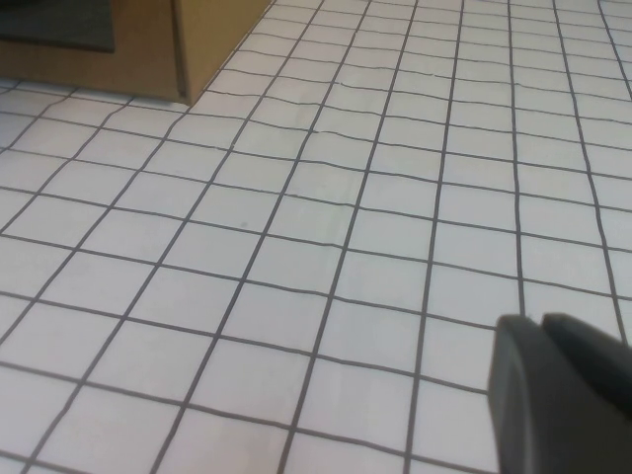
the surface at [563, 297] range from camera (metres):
0.313
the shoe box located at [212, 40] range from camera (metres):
0.473
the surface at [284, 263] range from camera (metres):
0.327
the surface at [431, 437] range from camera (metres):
0.250
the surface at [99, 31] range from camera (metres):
0.432
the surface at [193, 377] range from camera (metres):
0.270
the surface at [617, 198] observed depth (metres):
0.379
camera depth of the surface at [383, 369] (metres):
0.275
